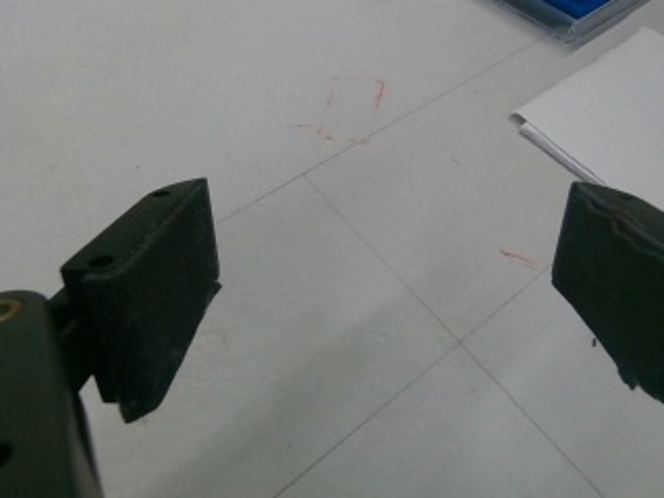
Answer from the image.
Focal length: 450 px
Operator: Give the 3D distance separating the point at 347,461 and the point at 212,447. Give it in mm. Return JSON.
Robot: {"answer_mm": 40}
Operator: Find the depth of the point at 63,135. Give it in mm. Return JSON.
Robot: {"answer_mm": 202}
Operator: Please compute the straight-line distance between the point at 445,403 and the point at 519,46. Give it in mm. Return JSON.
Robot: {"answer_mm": 187}
